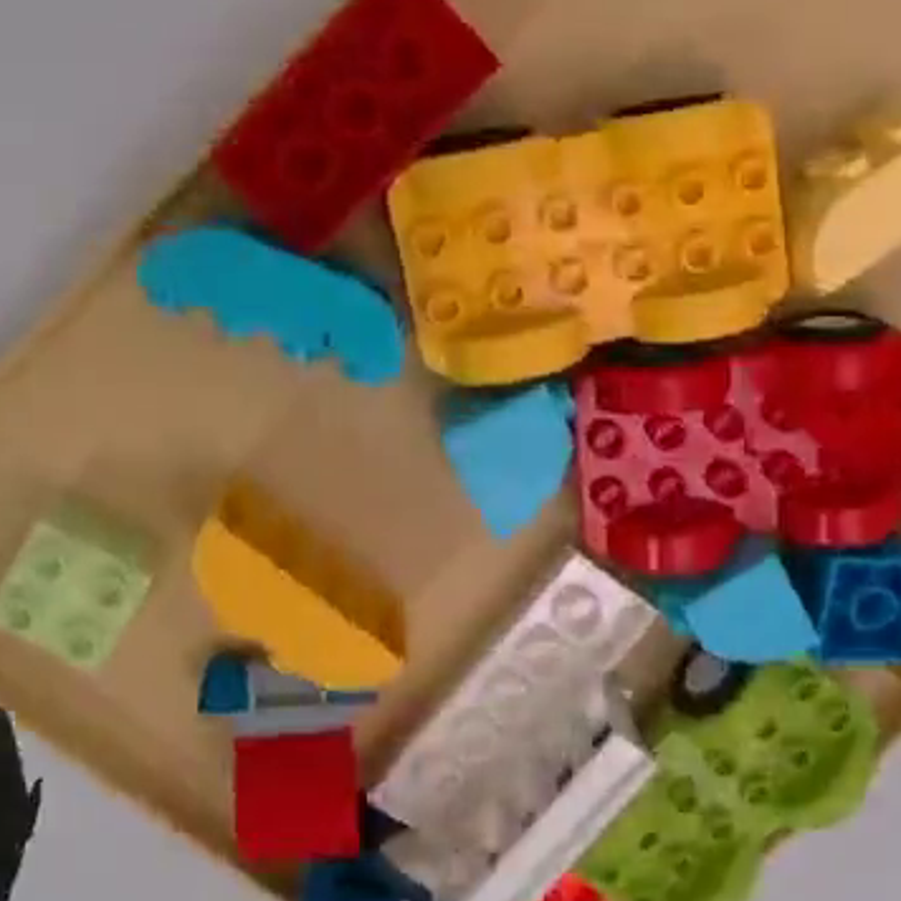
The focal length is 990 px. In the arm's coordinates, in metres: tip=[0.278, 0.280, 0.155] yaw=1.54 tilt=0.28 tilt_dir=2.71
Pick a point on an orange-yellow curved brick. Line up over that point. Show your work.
Orange-yellow curved brick: at (292, 596)
Where the gripper would land: (430, 393)
Gap right in the image ≈ -0.037 m
Gap up in the image ≈ -0.044 m
Image right, in the arm's axes = (cos(yaw), sin(yaw)) = (cos(1.54), sin(1.54)) = (0.031, 1.000)
Image up, in the arm's axes = (-sin(yaw), cos(yaw)) = (-1.000, 0.031)
Move = gap right × image right + gap up × image up = -0.037 × (0.031, 1.000) + (-0.044) × (-1.000, 0.031) = (0.043, -0.038) m
New position = tip + move = (0.278, 0.280) + (0.043, -0.038) = (0.321, 0.242) m
Length of the move = √(0.043² + (-0.038)²) = 0.057 m
Already lined up (within 0.02 m)? 0.057 ≥ 0.02, so no
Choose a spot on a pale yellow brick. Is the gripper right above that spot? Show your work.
Pale yellow brick: at (887, 206)
Where the gripper would land: (430, 393)
Gap right in the image ≈ 0.110 m
Gap up in the image ≈ 0.050 m
Image right, in the arm's axes = (cos(yaw), sin(yaw)) = (cos(1.54), sin(1.54)) = (0.031, 1.000)
Image up, in the arm's axes = (-sin(yaw), cos(yaw)) = (-1.000, 0.031)
Move = gap right × image right + gap up × image up = 0.110 × (0.031, 1.000) + 0.050 × (-1.000, 0.031) = (-0.047, 0.112) m
New position = tip + move = (0.278, 0.280) + (-0.047, 0.112) = (0.231, 0.392) m
Length of the move = √((-0.047)² + 0.112²) = 0.121 m
Lined up (within 0.02 m)? 0.121 ≥ 0.02, so no
